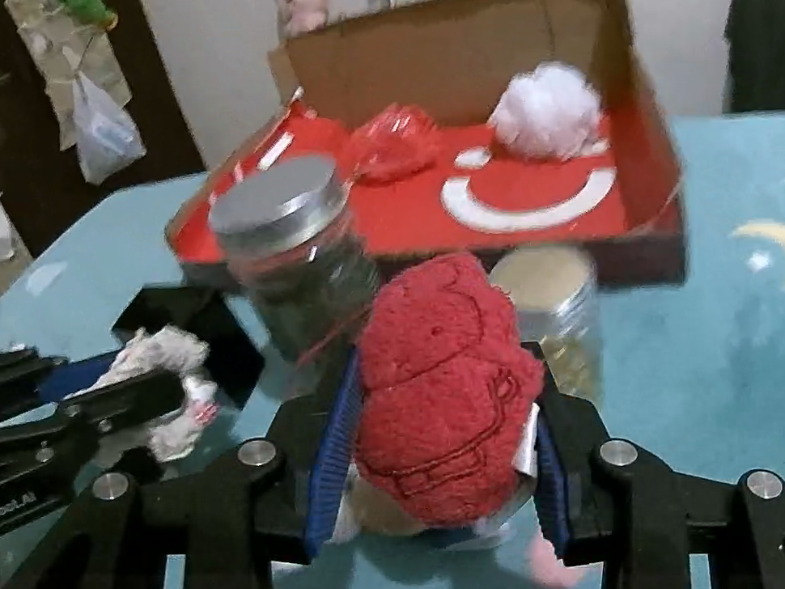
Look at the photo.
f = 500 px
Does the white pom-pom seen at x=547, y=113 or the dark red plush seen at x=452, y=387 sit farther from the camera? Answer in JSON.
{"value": "white pom-pom"}
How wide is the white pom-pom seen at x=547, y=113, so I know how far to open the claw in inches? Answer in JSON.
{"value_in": 3.3}
